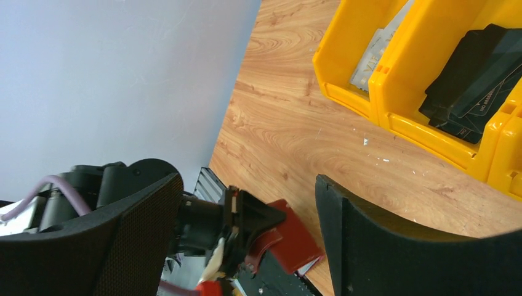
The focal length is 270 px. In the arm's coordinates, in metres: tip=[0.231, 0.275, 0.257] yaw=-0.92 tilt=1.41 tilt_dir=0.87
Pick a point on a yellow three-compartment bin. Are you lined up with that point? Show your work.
Yellow three-compartment bin: at (439, 20)
Spot straight below the gripper: (436, 222)
Offset right in the picture: about 0.078 m
Offset up in the picture: about 0.180 m
Picture right, in the arm's axes = (cos(yaw), sin(yaw)) = (cos(-0.92), sin(-0.92)) = (0.606, -0.796)
Picture up, in the arm's axes = (-sin(yaw), cos(yaw)) = (0.796, 0.606)
Move = offset right * picture right + offset up * picture up = 0.078 * (0.606, -0.796) + 0.180 * (0.796, 0.606) = (0.191, 0.047) m
New position = tip + move = (0.231, 0.275) + (0.191, 0.047) = (0.422, 0.322) m
Distance to move = sqrt(0.191^2 + 0.047^2) = 0.197 m
Lined up (within 0.02 m)? 0.197 >= 0.02, so no
